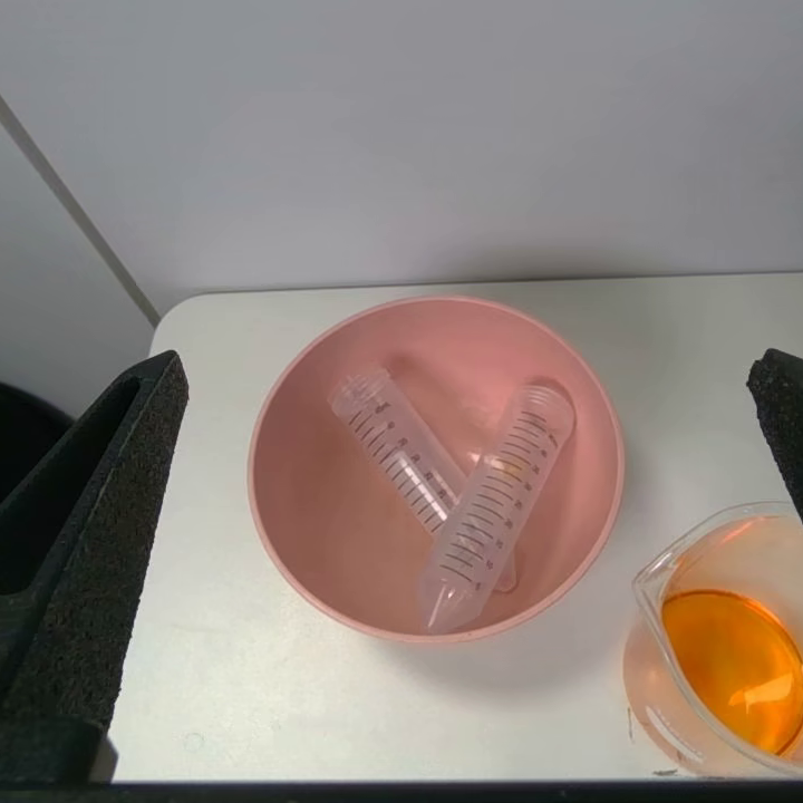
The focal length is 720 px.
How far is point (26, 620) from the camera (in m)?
0.070
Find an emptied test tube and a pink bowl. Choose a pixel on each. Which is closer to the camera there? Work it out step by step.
Emptied test tube: pixel (503, 486), depth ≈ 29.5 cm
Pink bowl: pixel (458, 347), depth ≈ 34.0 cm
Comparison: 29.5 < 34.0
Answer: emptied test tube
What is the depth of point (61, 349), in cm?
50.1
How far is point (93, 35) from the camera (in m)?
0.279
